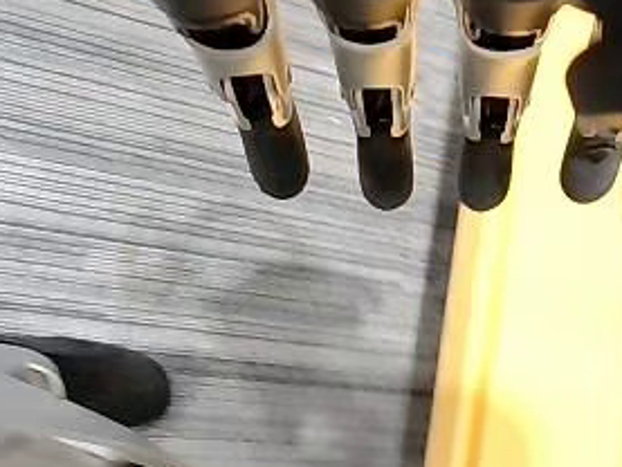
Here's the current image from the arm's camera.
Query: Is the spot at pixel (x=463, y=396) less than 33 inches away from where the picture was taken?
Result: yes
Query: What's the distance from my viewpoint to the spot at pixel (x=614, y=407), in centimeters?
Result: 43.0
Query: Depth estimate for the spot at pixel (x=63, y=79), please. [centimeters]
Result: 57.5
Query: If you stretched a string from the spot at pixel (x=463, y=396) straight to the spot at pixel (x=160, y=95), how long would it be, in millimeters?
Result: 340
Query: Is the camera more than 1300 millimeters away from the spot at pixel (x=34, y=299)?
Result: no
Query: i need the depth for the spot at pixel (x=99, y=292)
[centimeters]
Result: 55.6
